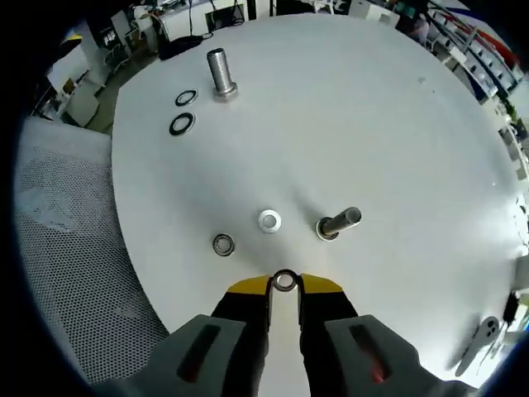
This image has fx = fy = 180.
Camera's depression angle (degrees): 73°
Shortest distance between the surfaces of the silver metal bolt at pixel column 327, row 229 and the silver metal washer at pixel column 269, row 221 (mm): 27 mm
